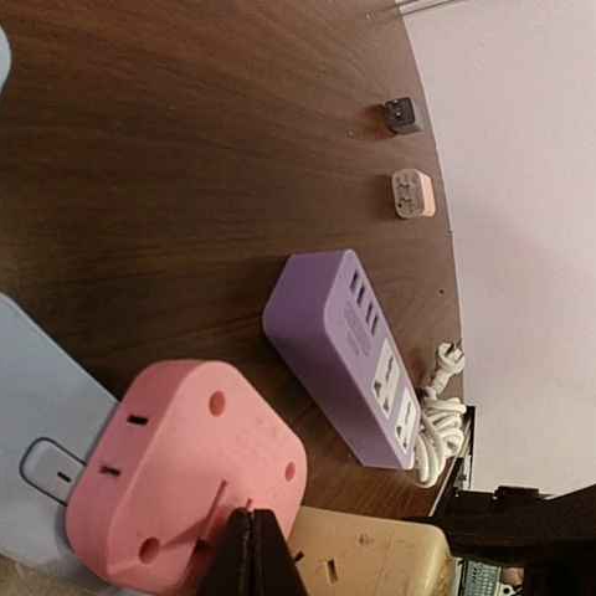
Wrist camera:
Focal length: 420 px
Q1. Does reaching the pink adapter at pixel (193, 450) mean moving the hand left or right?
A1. left

